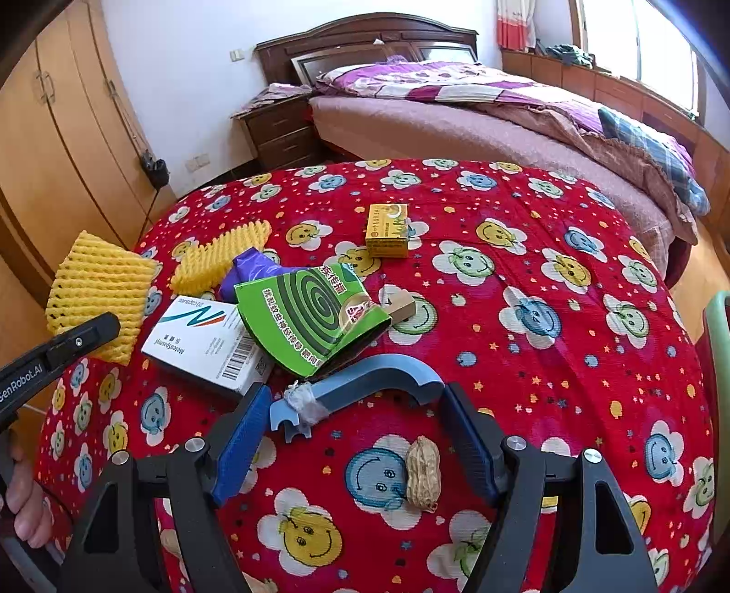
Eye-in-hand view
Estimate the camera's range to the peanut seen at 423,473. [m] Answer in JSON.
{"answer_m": 0.090}
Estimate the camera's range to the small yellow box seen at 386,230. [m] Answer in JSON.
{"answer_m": 0.179}
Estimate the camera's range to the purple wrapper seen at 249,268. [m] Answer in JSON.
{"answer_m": 0.159}
